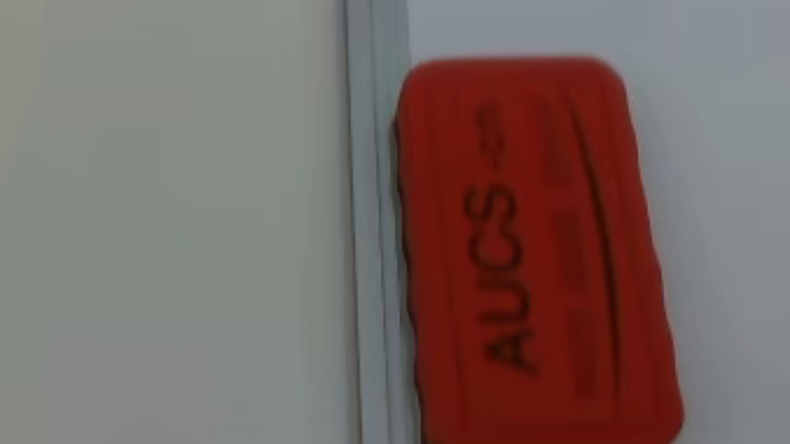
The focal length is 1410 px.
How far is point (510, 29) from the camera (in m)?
0.378
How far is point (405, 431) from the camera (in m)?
0.320
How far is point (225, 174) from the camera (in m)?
0.357
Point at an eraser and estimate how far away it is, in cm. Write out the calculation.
Location: (534, 272)
Edge pixels: (407, 278), (656, 255)
Span in the image = sqrt((656 - 407)**2 + (278 - 255)**2) = 250 px
Real span ~ 5.6 cm
Distance = focal length * real span / span in the image = 1410 * 5.6 / 250 = 31.6 cm
